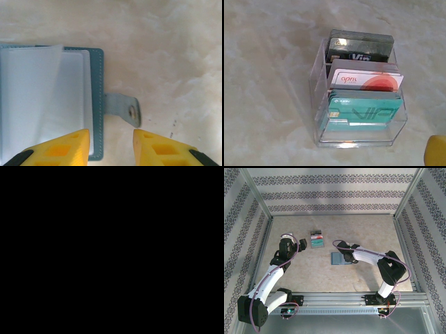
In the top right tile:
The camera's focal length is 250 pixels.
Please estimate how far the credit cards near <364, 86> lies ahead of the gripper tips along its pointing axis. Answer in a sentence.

Projected onto the approach axis, the distance from the fingertips to the credit cards near <364, 86> comes to 178 mm.

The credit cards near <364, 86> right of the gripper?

yes

